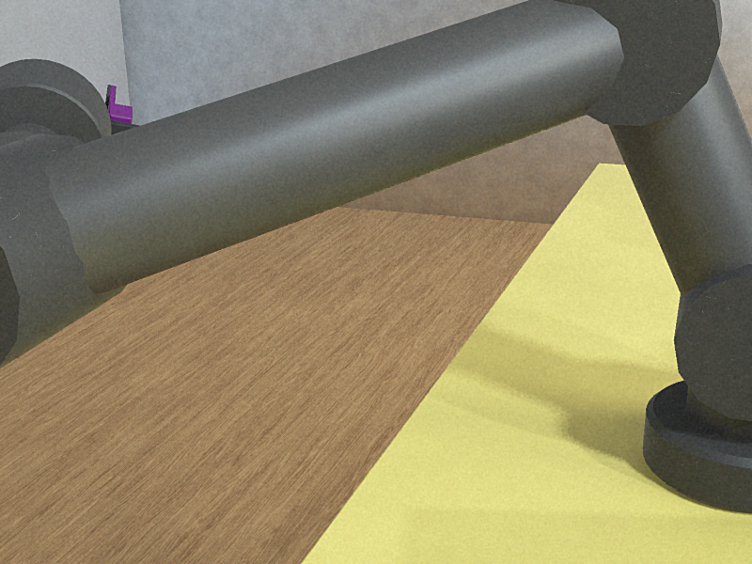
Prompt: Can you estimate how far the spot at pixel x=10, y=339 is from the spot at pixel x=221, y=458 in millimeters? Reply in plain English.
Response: Best guess: 1956 mm.

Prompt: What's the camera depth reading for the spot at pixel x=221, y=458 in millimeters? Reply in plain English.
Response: It's 2310 mm away.

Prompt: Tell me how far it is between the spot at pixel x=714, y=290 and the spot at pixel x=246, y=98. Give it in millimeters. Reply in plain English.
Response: Somewhere around 266 mm.

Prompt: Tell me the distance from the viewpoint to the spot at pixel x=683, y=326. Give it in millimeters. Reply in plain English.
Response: The camera is 548 mm from the spot at pixel x=683, y=326.

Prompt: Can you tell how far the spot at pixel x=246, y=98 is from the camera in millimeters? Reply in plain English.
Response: About 467 mm.

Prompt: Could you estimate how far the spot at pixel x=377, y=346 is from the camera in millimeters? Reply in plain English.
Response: Depth: 2890 mm.

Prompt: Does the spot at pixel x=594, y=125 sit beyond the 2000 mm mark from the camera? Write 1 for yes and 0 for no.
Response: 1

